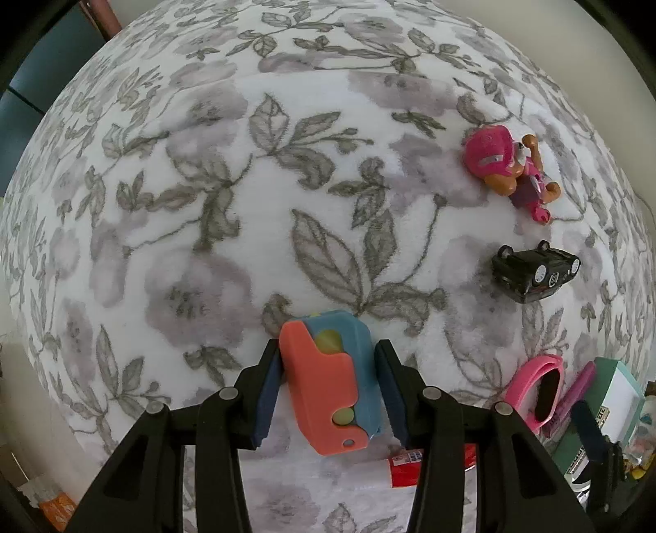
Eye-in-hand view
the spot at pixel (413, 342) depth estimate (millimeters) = 125
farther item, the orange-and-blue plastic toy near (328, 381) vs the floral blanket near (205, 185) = floral blanket
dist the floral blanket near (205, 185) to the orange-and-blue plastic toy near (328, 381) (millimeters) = 124
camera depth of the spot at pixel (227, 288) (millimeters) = 124
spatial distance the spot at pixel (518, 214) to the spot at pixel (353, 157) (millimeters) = 118
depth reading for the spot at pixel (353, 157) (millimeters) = 129
